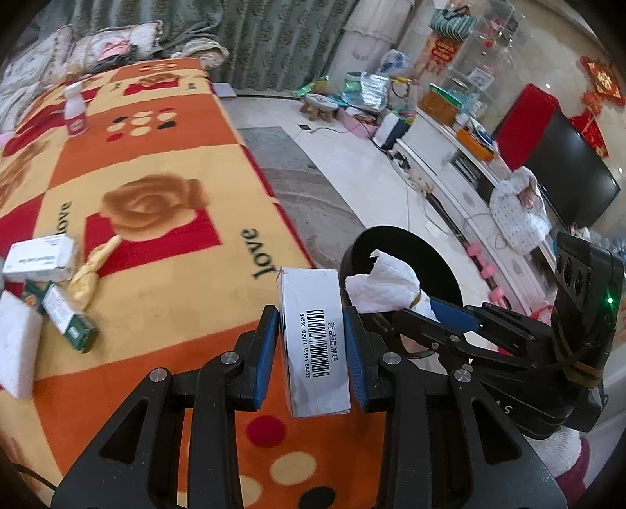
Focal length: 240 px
* **the white carton at column 315, row 345 vs the patterned blanket at column 164, row 250 closest:** The white carton
* **sensor-to-spot at pixel column 151, row 352 distance:** 15.3 centimeters
* **distant one of the spot at pixel column 163, row 241, the spot at pixel column 422, row 118:** The spot at pixel column 422, row 118
* **range to the spot at pixel column 398, row 197:** 135.3 centimeters
* **3D dist the patterned blanket at column 164, row 250 to the white carton at column 315, row 345:** 18.5 centimeters
* **the spot at pixel column 309, row 411 camera distance:** 8.9 centimeters
* **camera-to-spot at pixel column 396, row 138 distance:** 160.8 centimeters
